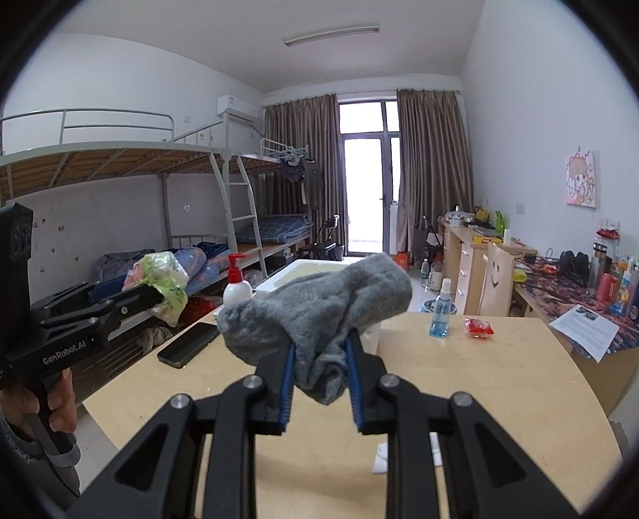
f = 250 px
the grey fuzzy sock at (320, 311) z-depth ... 11 centimetres
est. distance the pale round-edged wooden table at (499, 371) to the grey fuzzy sock at (320, 311) ... 44 centimetres
nearer item, the point at (251, 236) vs the pale round-edged wooden table at (499, 371) ... The pale round-edged wooden table at (499, 371)
the point at (168, 300) z-depth ... 14 centimetres
distance from camera to the point at (248, 254) ... 207 centimetres
the point at (251, 236) → the point at (168, 300) length ... 322 centimetres
excess range of the point at (318, 197) relative to the point at (448, 218) ... 113 centimetres
